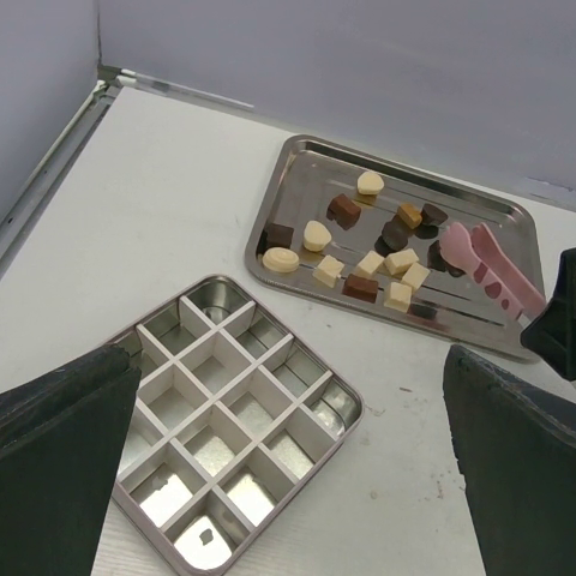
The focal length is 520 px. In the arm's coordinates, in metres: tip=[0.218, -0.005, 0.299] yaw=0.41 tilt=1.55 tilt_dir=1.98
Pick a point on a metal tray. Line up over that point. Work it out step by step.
Metal tray: at (190, 468)
Going straight down, the gripper lands at: (200, 558)
Offset right in the picture ≈ -0.017 m
Offset up in the picture ≈ 0.050 m
Picture right, in the arm's axes = (cos(yaw), sin(yaw)) = (cos(0.41), sin(0.41)) = (0.917, 0.399)
Picture up, in the arm's axes = (-sin(yaw), cos(yaw)) = (-0.399, 0.917)
Move = offset right × picture right + offset up × picture up = -0.017 × (0.917, 0.399) + 0.050 × (-0.399, 0.917) = (-0.036, 0.039) m
Goal = tip + move = (0.218, -0.005) + (-0.036, 0.039) = (0.182, 0.034) m
Distance to move = √((-0.036)² + 0.039²) = 0.053 m
Lined up already (within 0.02 m)? 0.053 ≥ 0.02, so no
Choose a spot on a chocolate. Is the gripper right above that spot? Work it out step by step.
Chocolate: at (359, 287)
Going straight down, the gripper lands at: (200, 558)
Offset right in the picture ≈ 0.130 m
Offset up in the picture ≈ 0.265 m
Picture right, in the arm's axes = (cos(yaw), sin(yaw)) = (cos(0.41), sin(0.41)) = (0.917, 0.399)
Picture up, in the arm's axes = (-sin(yaw), cos(yaw)) = (-0.399, 0.917)
Move = offset right × picture right + offset up × picture up = 0.130 × (0.917, 0.399) + 0.265 × (-0.399, 0.917) = (0.013, 0.295) m
Goal = tip + move = (0.218, -0.005) + (0.013, 0.295) = (0.231, 0.290) m
Distance to move = √(0.013² + 0.295²) = 0.295 m
Lined up (within 0.02 m)? 0.295 ≥ 0.02, so no
